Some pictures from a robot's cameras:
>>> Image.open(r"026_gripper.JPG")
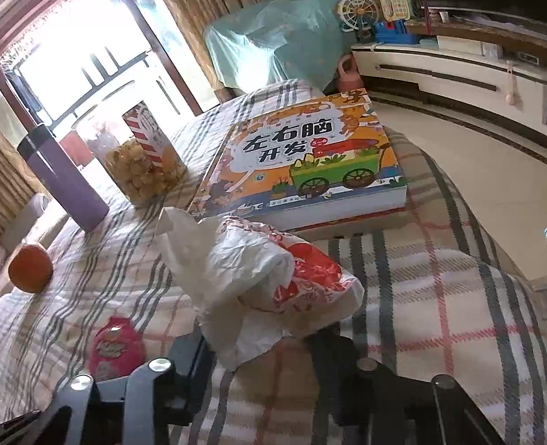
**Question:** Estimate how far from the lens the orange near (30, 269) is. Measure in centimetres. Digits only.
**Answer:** 31.7

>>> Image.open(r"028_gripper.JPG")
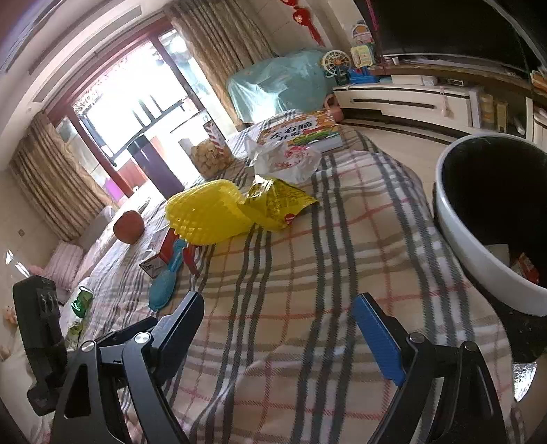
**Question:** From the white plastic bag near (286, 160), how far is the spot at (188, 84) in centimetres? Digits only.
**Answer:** 259.4

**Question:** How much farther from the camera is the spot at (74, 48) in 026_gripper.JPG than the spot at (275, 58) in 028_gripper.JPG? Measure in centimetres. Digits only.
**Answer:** 51.5

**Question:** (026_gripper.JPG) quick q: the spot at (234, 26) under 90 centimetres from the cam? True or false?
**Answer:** False.

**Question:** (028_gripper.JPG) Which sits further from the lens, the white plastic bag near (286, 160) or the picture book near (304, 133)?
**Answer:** picture book

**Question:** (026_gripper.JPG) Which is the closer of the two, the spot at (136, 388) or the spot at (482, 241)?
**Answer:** spot at (136, 388)

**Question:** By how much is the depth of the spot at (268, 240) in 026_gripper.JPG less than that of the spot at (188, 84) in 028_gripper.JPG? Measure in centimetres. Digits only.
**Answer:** 192.6

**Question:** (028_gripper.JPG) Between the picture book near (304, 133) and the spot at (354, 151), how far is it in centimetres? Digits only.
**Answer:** 12.0

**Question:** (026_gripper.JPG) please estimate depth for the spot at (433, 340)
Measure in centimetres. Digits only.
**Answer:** 9.2

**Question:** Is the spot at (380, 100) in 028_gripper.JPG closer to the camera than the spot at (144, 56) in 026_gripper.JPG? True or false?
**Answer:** True.

